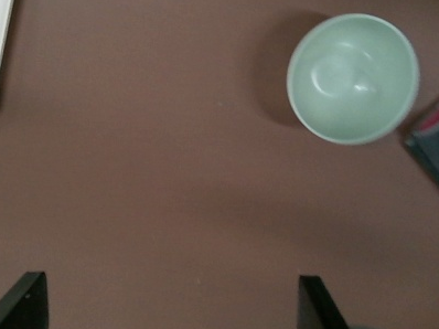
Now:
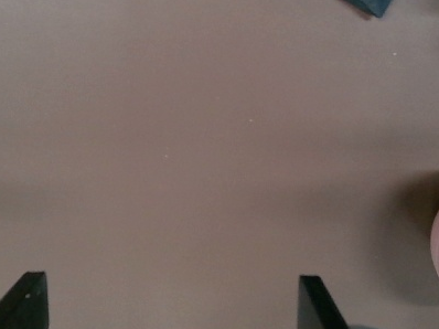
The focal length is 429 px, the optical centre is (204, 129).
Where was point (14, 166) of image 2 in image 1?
[31, 247]
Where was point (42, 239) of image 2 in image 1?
hidden
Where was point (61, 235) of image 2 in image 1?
out of view
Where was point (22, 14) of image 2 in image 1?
[92, 96]
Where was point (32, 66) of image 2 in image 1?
[85, 153]
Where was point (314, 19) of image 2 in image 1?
[401, 192]
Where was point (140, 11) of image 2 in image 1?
[222, 131]
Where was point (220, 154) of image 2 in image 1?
[256, 296]
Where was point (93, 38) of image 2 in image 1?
[161, 143]
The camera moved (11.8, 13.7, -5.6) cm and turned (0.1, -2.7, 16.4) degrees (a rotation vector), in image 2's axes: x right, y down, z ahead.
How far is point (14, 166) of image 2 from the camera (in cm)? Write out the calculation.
Match in image 1: (31, 247)
Lens distortion: small
With the camera's turn undone = (31, 247) rotated by (-0.1, 2.7, -16.4) degrees = (93, 287)
Disparity in y = 287 - 166 = 121 px
Pixels from centre = 287 - 129 = 158 px
Depth = (focal length * move down - pixels from centre * move ahead) / disparity = (429 * 13.7 - 158 * (-5.6)) / 121 = (5877.3 - (-884.8)) / 121 = 6762.1 / 121 = 55.9 cm
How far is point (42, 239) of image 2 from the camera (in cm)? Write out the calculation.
Match in image 1: hidden, so can't triangulate
Depth ~ 57.5 cm
